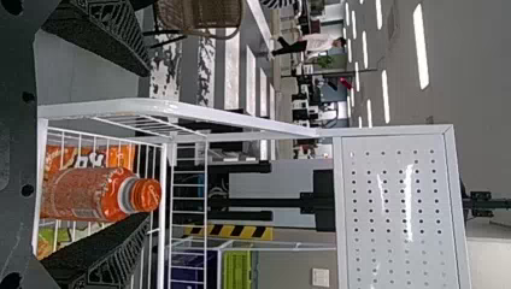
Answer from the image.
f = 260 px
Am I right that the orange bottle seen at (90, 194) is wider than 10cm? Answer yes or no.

No.

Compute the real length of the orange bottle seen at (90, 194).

Roughly 13.5cm.

